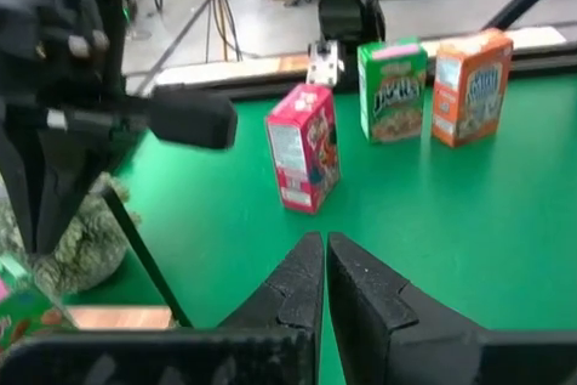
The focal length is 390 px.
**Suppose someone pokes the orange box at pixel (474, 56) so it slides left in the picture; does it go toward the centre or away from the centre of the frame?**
toward the centre

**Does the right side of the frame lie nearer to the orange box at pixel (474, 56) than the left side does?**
yes

